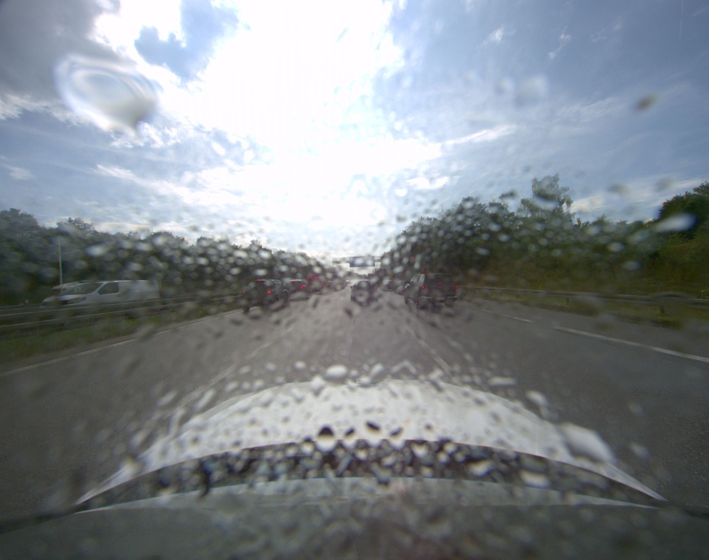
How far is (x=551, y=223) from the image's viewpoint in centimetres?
4938

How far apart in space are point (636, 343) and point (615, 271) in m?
16.7

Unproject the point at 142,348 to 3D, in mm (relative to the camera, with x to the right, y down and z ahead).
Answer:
(-5017, 1598, 6127)

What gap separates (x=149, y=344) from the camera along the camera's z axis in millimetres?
6647

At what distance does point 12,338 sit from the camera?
18.5 ft

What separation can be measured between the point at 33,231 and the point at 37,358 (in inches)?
2706

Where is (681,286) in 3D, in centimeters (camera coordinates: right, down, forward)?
(1647, 41, 1355)

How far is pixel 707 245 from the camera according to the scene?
14.4 meters

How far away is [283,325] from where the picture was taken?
9205 millimetres

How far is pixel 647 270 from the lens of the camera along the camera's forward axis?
53.3 feet

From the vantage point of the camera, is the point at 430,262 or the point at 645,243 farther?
the point at 430,262

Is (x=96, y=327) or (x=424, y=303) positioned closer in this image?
(x=96, y=327)

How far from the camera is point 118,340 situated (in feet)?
25.0

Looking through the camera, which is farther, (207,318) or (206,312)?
(206,312)

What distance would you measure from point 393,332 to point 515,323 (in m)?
4.36

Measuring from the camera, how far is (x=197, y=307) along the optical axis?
12.1 meters

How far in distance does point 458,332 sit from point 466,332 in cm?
25

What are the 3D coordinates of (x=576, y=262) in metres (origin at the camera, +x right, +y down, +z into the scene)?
(17.87, -1.33, 21.81)

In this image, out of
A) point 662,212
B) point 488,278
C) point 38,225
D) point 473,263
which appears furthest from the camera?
point 662,212

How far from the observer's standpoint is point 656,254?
16329 mm

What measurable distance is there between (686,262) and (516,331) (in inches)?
615

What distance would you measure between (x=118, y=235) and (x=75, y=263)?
675 inches

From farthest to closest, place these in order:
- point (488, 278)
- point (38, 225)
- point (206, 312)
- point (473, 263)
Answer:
1. point (38, 225)
2. point (473, 263)
3. point (488, 278)
4. point (206, 312)
